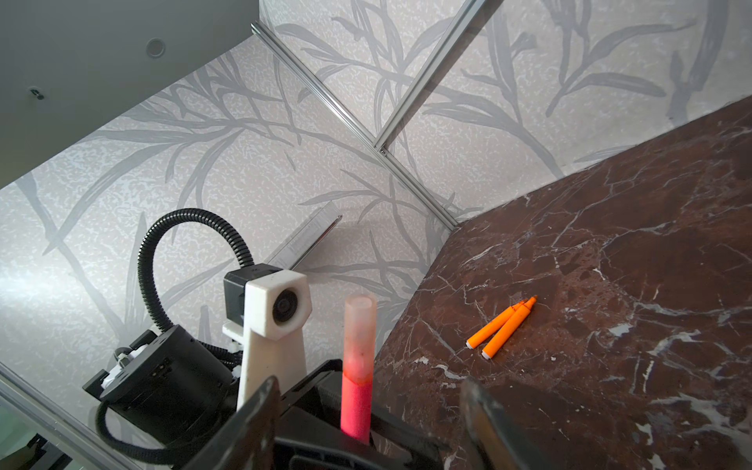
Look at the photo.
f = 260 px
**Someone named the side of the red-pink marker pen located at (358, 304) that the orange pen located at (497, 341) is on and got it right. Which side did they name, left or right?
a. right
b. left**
a

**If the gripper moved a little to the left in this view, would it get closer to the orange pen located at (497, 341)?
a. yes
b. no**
b

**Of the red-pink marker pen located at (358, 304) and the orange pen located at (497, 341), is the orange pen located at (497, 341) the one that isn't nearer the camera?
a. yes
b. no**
a

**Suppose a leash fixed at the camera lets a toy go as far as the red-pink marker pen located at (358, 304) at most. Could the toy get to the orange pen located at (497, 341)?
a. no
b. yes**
a

